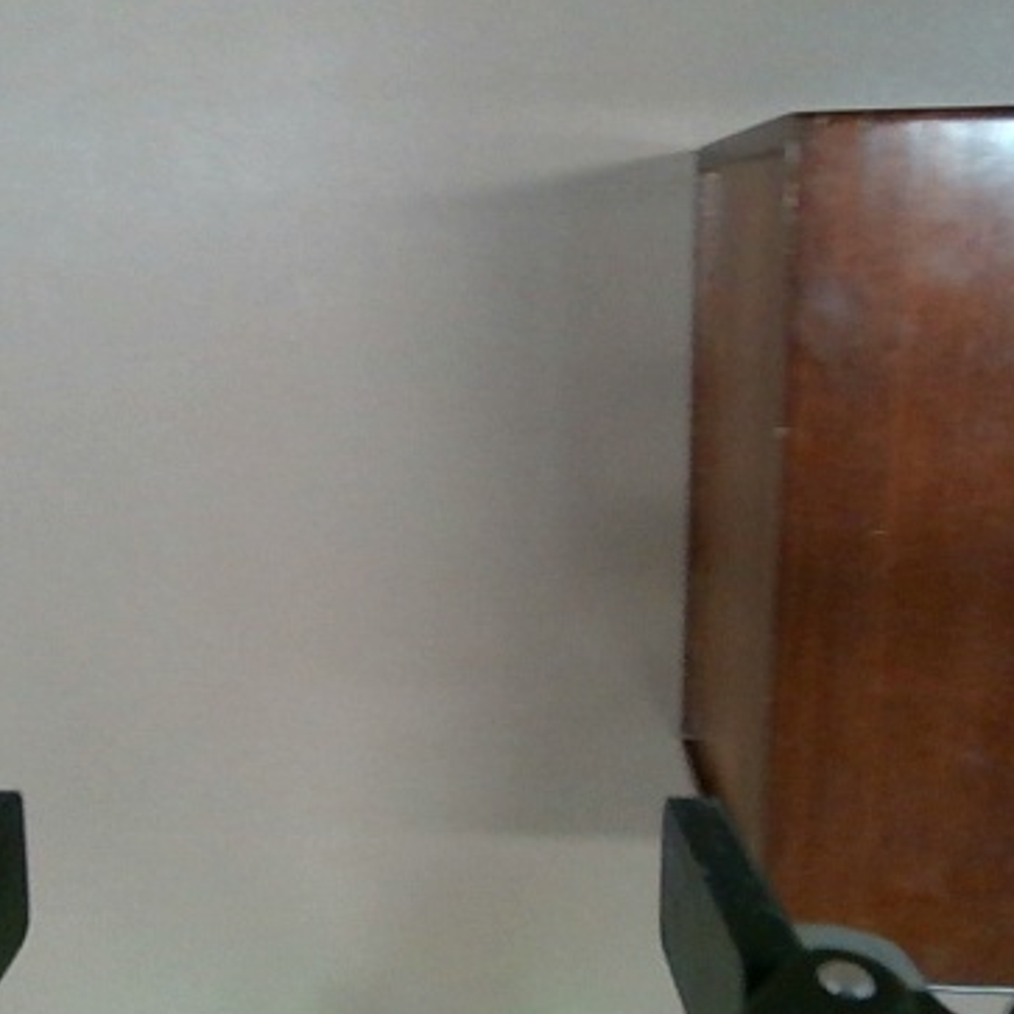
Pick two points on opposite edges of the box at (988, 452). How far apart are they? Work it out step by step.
Physical size ≈ 33.6 cm
Endpoints: (988, 110), (988, 981)
Apparent size = 981 − 110 = 871 px
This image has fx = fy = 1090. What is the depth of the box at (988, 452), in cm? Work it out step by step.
Depth = focal length × physical size / apparent size = 1090 × 33.6 / 871 = 42.0 cm
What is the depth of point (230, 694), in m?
0.666
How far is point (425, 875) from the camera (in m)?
0.678
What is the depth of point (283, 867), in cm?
68.6
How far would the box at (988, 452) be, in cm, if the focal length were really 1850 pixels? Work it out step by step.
Depth = focal length × physical size / apparent size = 1850 × 33.6 / 871 = 71.4 cm
